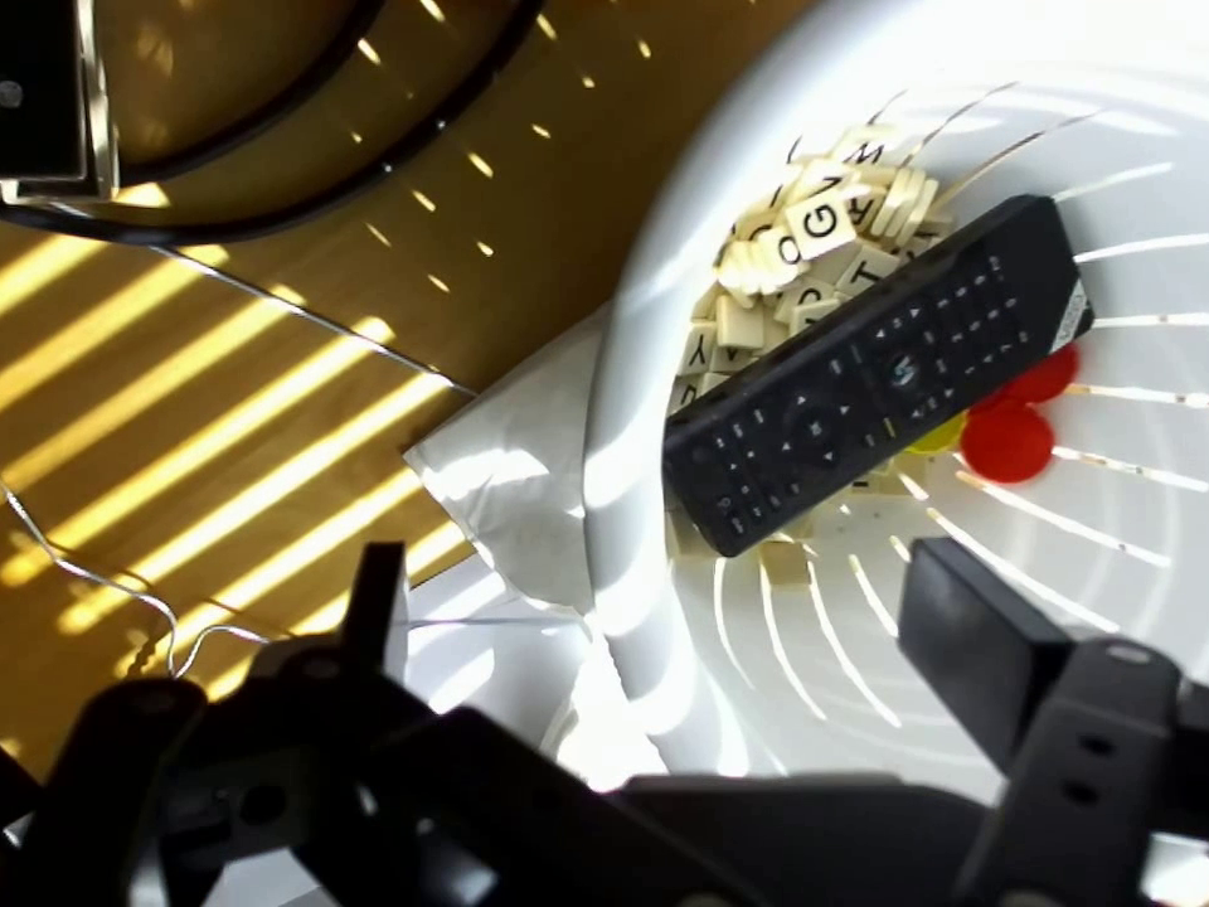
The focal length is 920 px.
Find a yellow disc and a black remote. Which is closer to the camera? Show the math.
Yellow disc: at (937, 442), depth ≈ 35.2 cm
Black remote: at (948, 329), depth ≈ 31.7 cm
Comparison: 31.7 < 35.2
Answer: black remote
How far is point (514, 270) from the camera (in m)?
0.348
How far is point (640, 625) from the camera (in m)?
0.216
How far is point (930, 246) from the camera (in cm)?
33.8
